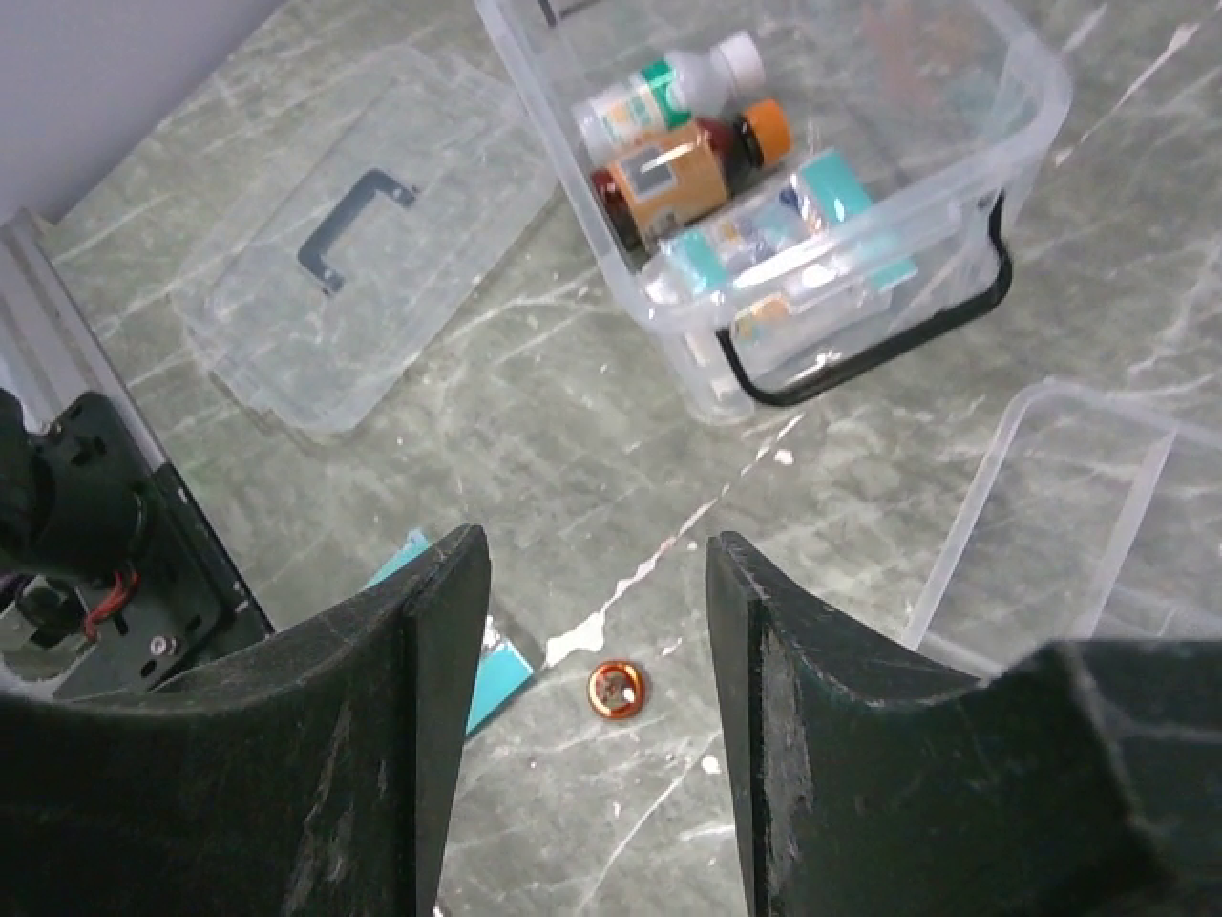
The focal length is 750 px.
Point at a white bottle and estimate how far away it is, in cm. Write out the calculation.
Location: (680, 86)
Edges: (581, 132), (759, 56)
Apparent span = √((759 − 581)² + (132 − 56)²) = 194 px
True span ≈ 9.9 cm
Distance = focal length × true span ÷ apparent span = 750 × 9.9 ÷ 194 = 38.3 cm
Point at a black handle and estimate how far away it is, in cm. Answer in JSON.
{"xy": [982, 304], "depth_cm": 27.7}
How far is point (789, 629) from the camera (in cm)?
9.1
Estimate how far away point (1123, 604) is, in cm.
30.0
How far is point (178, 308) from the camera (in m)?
0.49
